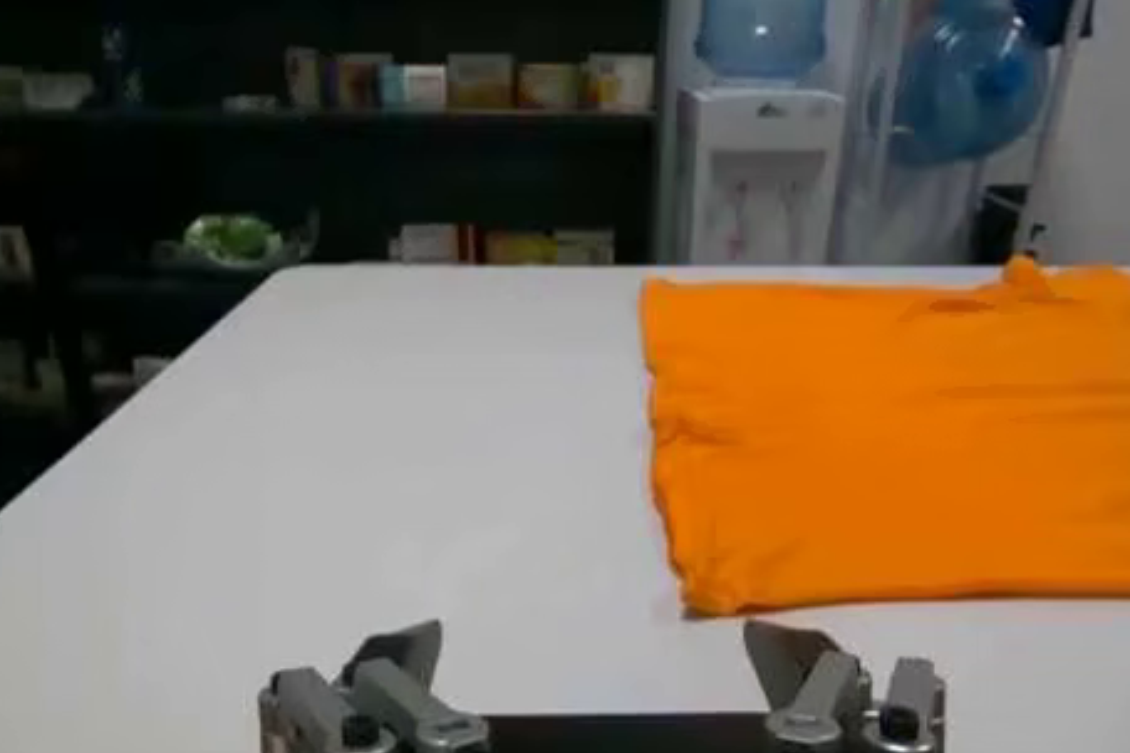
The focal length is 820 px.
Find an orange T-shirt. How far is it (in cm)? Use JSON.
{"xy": [1071, 434], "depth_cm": 45.9}
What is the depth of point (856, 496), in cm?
40.1
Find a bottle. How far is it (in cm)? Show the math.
Location: (764, 18)
Endpoints: (700, 34), (823, 34)
Size in pixels = 823 - 700 = 123 px
Actual size ~ 25.1 cm
Depth = focal length * actual size / size in pixels = 820 * 25.1 / 123 = 167.3 cm
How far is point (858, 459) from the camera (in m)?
0.435
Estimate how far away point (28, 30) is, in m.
1.901
